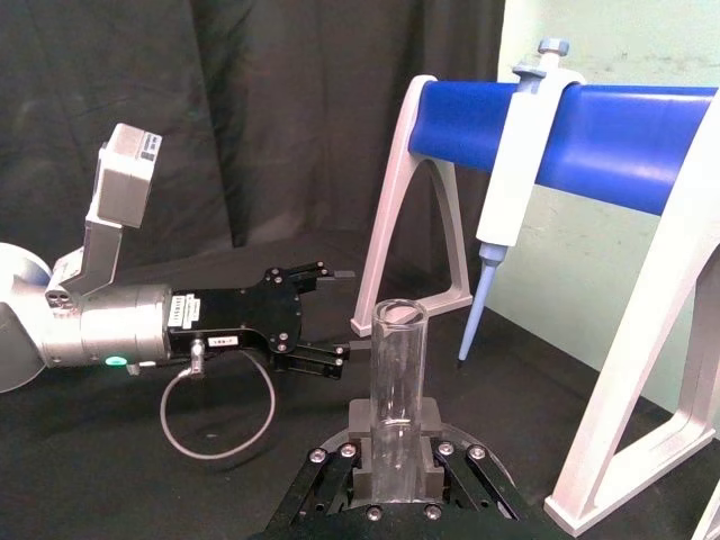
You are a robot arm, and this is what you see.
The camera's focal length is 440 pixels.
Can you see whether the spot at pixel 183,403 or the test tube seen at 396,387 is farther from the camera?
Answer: spot at pixel 183,403
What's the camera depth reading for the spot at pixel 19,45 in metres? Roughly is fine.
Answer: 0.53
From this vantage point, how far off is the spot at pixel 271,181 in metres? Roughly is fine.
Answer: 0.76
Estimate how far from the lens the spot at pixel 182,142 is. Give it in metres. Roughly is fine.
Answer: 0.65
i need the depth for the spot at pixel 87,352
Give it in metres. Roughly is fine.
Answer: 0.30
